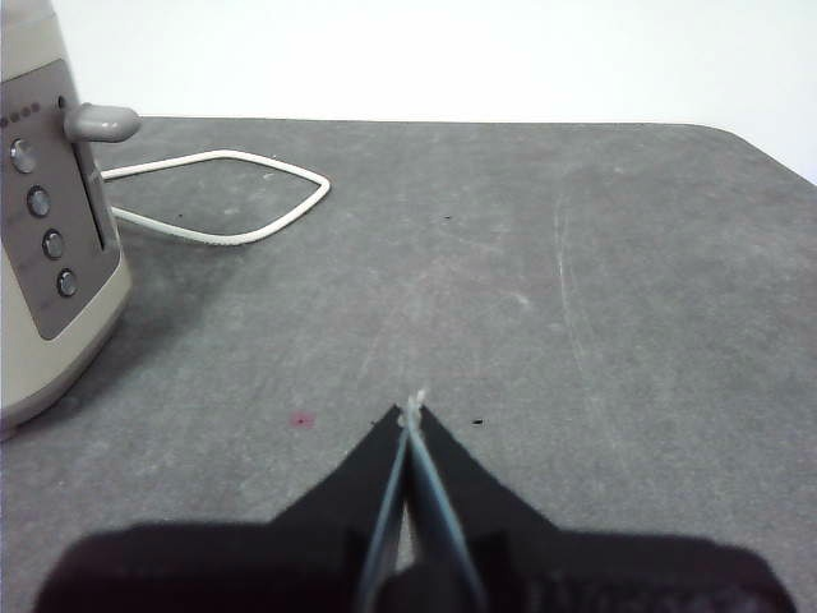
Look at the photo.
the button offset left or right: left: 16.4 centimetres
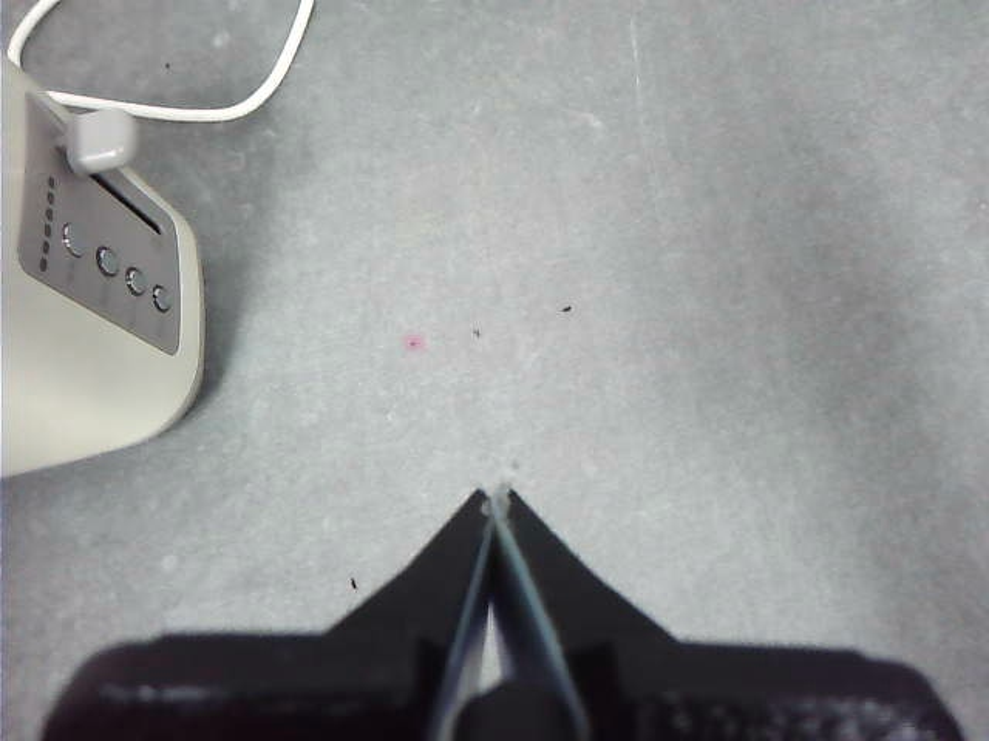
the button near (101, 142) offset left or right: left: 16.4 centimetres
